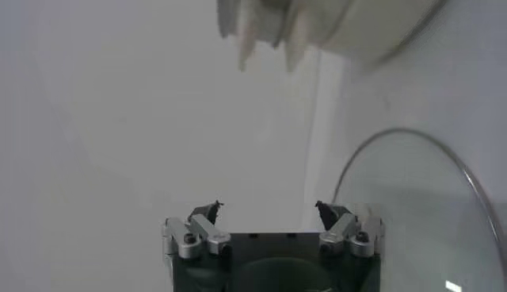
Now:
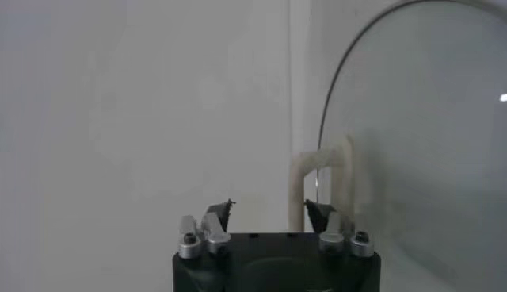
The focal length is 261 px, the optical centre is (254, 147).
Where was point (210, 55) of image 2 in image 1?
[248, 103]
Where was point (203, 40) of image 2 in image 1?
[245, 90]
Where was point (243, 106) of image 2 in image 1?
[268, 150]
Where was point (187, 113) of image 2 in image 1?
[220, 148]
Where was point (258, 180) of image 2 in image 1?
[270, 214]
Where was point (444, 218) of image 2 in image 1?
[422, 270]
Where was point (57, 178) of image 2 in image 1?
[101, 184]
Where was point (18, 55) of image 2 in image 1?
[93, 77]
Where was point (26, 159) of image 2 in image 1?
[80, 163]
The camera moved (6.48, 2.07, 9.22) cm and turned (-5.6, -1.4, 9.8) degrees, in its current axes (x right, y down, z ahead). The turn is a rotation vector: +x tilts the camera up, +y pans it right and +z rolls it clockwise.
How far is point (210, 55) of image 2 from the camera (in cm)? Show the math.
In image 1: (248, 103)
Lens distortion: small
Without the rotation = (248, 103) rotated by (5.6, 1.4, -9.8) degrees = (245, 78)
Shift in x = 245 − 210 = 35 px
Pixels from centre = 245 − 254 = -9 px
Depth = (focal length × move right − pixels from centre × move ahead) ÷ shift = (261 × 6.48 − (-9) × 9.22) ÷ 35 = (1691.28 − (-82.98)) ÷ 35 = 1774.26 ÷ 35 = 50.7 cm
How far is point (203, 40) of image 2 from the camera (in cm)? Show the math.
In image 1: (245, 90)
Lens distortion: small
Without the rotation = (245, 90) rotated by (5.6, 1.4, -9.8) degrees = (239, 65)
Shift in x = 239 − 203 = 36 px
Pixels from centre = 239 − 254 = -15 px
Depth = (focal length × move right − pixels from centre × move ahead) ÷ shift = (261 × 6.48 − (-15) × 9.22) ÷ 36 = (1691.28 − (-138.3)) ÷ 36 = 1829.58 ÷ 36 = 50.8 cm
